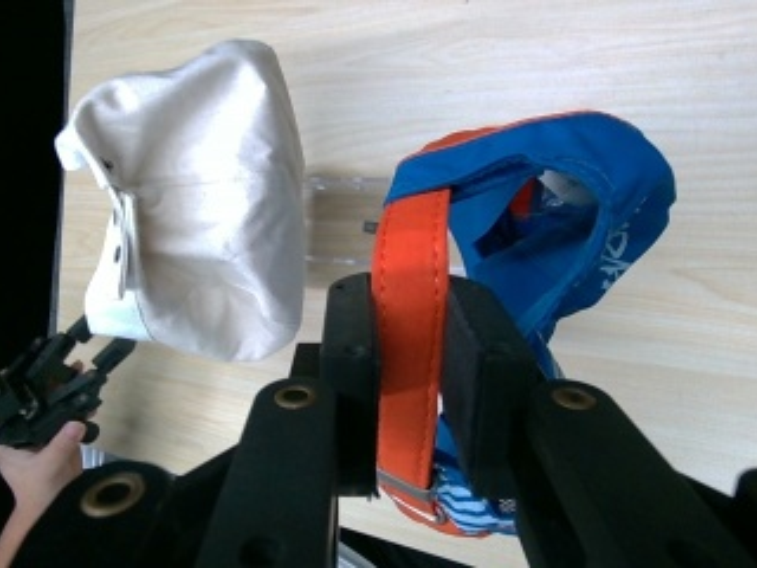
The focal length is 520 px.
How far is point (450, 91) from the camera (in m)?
0.43
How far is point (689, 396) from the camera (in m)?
0.37
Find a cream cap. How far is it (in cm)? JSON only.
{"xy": [190, 223], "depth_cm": 27.2}
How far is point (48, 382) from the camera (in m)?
0.48
